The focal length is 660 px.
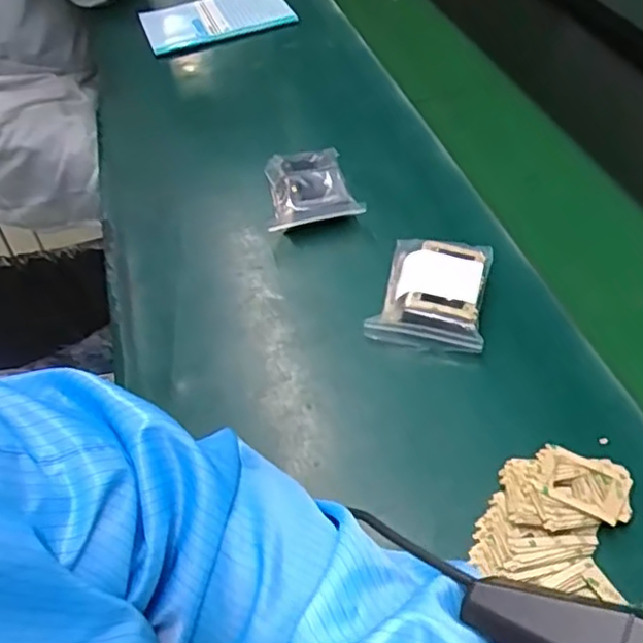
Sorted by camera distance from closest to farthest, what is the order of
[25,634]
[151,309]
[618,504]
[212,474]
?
[25,634] < [212,474] < [618,504] < [151,309]

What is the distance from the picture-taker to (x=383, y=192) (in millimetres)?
673

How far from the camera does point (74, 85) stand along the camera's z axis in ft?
3.93

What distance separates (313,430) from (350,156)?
0.34 m

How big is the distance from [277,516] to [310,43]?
28.82 inches

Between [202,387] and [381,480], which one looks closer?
[381,480]

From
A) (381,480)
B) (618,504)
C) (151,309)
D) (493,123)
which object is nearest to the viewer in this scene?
(618,504)

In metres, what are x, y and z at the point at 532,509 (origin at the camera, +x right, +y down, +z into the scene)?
(0.129, 0.115, 0.405)

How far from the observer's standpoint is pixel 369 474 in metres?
0.45

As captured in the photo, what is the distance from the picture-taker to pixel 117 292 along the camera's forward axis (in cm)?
59.5

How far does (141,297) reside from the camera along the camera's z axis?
59.1 cm

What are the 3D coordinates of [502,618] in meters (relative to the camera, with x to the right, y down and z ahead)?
(0.068, 0.112, 0.250)

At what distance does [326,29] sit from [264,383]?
57.9 centimetres

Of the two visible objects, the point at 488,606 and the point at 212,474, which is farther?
the point at 212,474

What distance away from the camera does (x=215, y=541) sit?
1.037ft

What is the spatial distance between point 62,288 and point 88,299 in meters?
0.04

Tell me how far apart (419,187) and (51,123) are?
0.75 m

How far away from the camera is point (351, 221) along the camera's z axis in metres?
0.62

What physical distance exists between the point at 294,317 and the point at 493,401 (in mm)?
176

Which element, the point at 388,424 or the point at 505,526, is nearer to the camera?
the point at 505,526

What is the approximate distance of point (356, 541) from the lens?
0.31 m

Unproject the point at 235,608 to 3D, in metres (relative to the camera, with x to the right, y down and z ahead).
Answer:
(-0.040, 0.133, 0.307)

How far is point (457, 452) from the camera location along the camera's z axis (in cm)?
45.4
